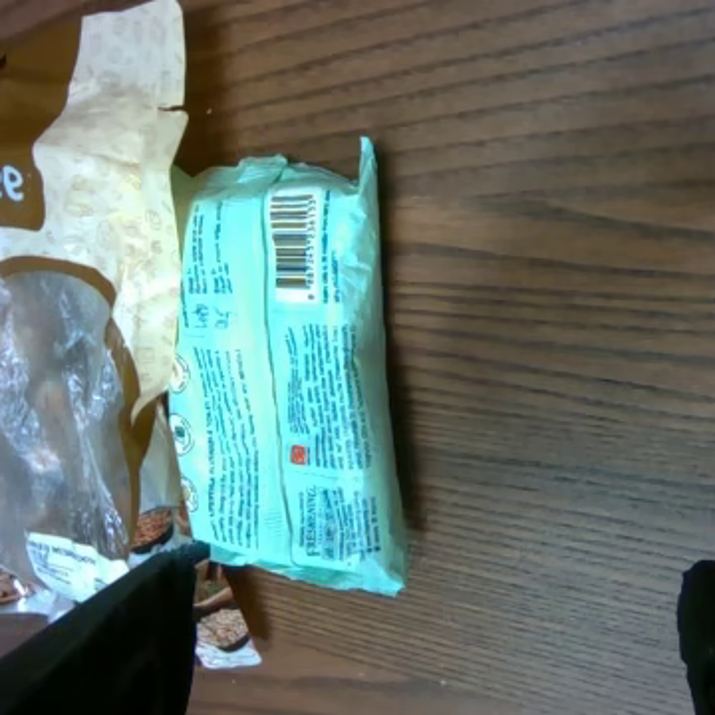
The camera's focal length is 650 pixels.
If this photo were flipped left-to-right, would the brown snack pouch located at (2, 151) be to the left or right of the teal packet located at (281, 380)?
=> right
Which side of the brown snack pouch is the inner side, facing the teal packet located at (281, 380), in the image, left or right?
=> right
